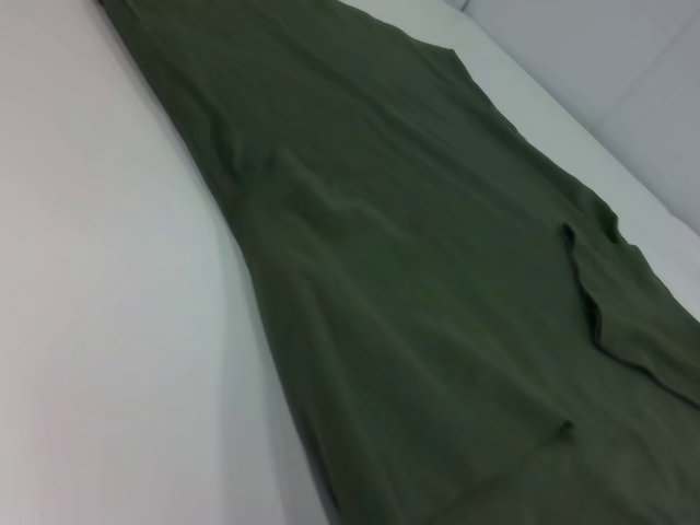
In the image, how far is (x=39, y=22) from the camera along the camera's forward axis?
1.177ft

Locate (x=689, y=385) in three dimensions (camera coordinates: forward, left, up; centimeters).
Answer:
(46.9, -24.2, -8.3)

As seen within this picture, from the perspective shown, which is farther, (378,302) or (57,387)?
(378,302)

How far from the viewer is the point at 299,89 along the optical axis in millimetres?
494

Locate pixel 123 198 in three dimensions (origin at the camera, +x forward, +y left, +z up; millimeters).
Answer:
(283, 93, 29)

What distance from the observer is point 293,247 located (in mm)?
309

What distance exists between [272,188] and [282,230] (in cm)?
3.0

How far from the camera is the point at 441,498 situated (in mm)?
241

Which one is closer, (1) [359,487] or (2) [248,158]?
(1) [359,487]

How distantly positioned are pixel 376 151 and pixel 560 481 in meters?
0.273

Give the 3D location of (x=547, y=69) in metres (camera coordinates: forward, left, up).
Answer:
(1.149, -0.350, 0.339)

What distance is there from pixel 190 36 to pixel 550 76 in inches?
33.30

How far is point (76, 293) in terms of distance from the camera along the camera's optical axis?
0.753 feet

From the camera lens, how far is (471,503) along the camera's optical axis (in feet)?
0.813

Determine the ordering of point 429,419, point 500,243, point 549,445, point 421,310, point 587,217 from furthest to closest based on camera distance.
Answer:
1. point 587,217
2. point 500,243
3. point 421,310
4. point 549,445
5. point 429,419

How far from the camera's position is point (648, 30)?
1.020m

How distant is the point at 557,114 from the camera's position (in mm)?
1030

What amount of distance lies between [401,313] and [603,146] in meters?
0.855

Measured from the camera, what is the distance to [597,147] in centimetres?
101.3

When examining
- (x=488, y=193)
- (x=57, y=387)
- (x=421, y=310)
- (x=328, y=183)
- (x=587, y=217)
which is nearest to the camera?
(x=57, y=387)

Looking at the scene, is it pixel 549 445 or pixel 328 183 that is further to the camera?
pixel 328 183

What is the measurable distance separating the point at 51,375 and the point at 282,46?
40.6 centimetres

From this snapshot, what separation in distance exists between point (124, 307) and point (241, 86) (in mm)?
239
